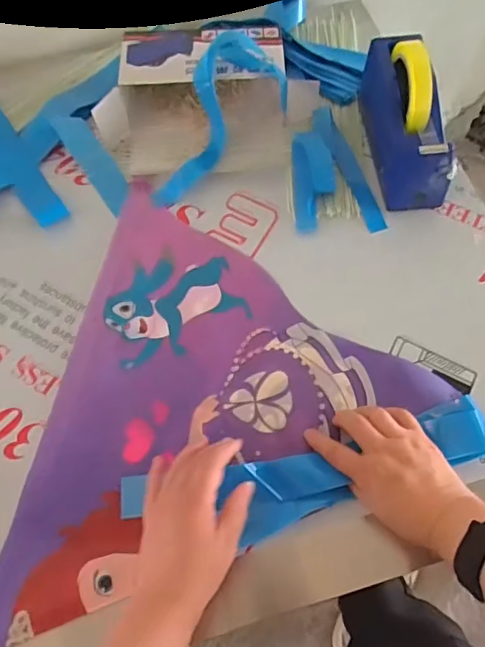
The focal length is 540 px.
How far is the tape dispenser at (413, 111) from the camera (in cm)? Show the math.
Endpoints: (382, 37), (426, 209)
True size ≈ 21.5 cm
Apparent size = √((426 − 382)² + (209 − 37)²) = 178 px
Distance from the camera = focal length × true size / apparent size = 540 × 21.5 / 178 = 65.2 cm
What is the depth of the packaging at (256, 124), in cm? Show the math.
Endpoints: (91, 111), (321, 99)
True size ≈ 30.1 cm
Apparent size = √((321 − 91)² + (111 − 99)²) = 230 px
Distance from the camera = focal length × true size / apparent size = 540 × 30.1 / 230 = 70.7 cm
